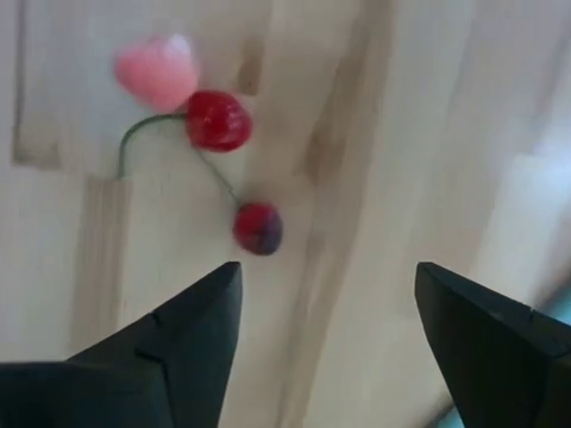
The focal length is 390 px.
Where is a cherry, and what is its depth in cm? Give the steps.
Position in the image: (218, 119)
Edge pixels: (186, 121), (251, 121)
Size in the image = 251 − 186 = 65 px
True size ≈ 2.4 cm
Depth = focal length × true size ÷ size in the image = 390 × 2.4 ÷ 65 = 14.4 cm
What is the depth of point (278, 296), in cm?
18.7
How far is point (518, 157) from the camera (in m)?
0.197
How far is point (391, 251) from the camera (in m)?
0.195
